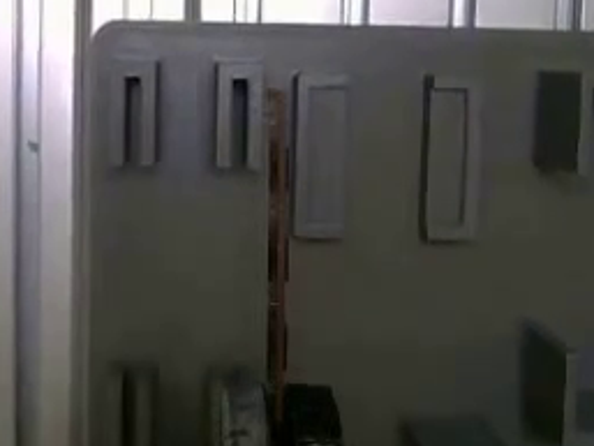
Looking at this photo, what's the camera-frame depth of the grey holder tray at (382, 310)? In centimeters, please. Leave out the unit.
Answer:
34.4
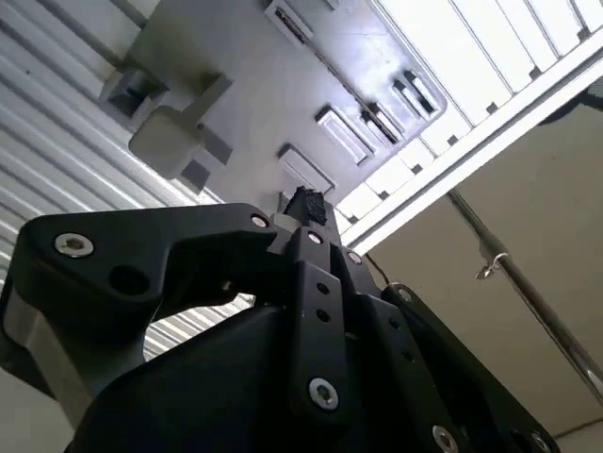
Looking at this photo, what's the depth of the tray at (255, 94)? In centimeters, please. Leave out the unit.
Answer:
30.8
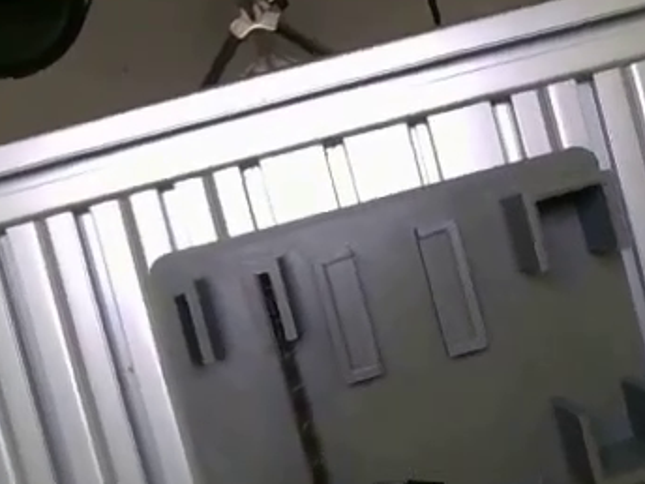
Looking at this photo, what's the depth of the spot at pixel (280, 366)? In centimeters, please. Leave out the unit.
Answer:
32.8
